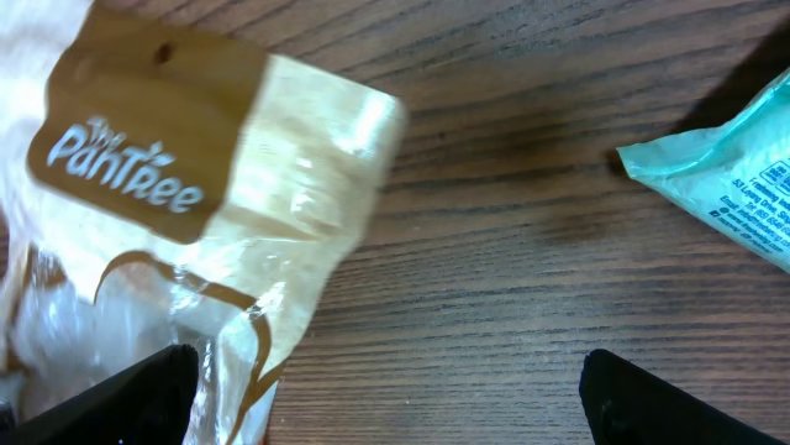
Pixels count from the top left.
Q1. Where is the packet at [717, 168] vertically relative to where my hand is pointing, in the wrist camera image? Measure in inches.
A1. 2 up

Q2. You're looking through the wrist camera. How would you move to aim straight at the beige PanTree pouch? Measure in inches.
A2. 3 to the left, then 1 up

Q3. Looking down from my wrist, is the packet at [717, 168] off to my left? Answer yes or no.
A3. no

